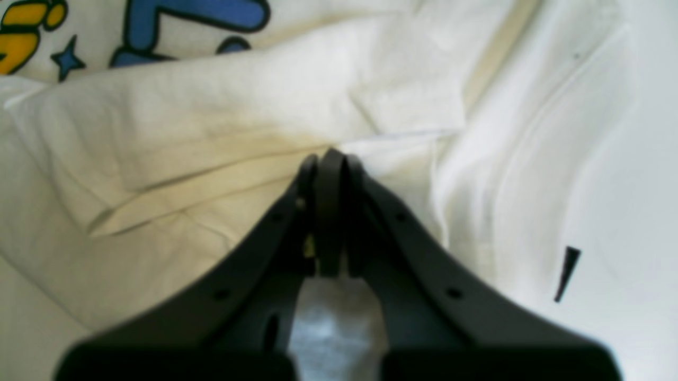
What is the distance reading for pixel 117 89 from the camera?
12.7cm

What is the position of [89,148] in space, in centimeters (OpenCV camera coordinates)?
(-11.4, -1.9, 13.1)

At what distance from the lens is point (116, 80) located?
0.418 ft

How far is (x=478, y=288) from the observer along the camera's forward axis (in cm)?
6.0

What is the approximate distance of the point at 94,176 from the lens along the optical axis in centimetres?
13.1

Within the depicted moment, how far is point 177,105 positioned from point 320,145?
65 mm

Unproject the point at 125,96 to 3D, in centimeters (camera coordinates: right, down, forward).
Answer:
(-9.5, -4.2, 12.7)

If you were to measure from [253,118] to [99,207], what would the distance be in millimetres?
81

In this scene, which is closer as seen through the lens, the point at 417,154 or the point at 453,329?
the point at 453,329

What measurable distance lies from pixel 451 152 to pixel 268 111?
0.080 meters

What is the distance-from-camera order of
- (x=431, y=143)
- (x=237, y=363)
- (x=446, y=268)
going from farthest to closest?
1. (x=431, y=143)
2. (x=446, y=268)
3. (x=237, y=363)

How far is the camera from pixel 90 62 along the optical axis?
155mm

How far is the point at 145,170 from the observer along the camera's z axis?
129 millimetres

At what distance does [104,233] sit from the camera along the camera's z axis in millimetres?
133

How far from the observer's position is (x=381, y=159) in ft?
0.413

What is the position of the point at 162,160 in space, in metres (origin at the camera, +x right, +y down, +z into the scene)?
(-0.079, -0.013, 0.129)

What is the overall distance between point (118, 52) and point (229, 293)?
6.40 inches

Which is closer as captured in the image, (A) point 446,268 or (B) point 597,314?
(A) point 446,268

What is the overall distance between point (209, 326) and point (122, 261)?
0.372ft

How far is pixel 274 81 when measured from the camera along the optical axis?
12.4cm

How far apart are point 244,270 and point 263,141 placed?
7.5cm

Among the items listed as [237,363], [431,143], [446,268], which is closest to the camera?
[237,363]
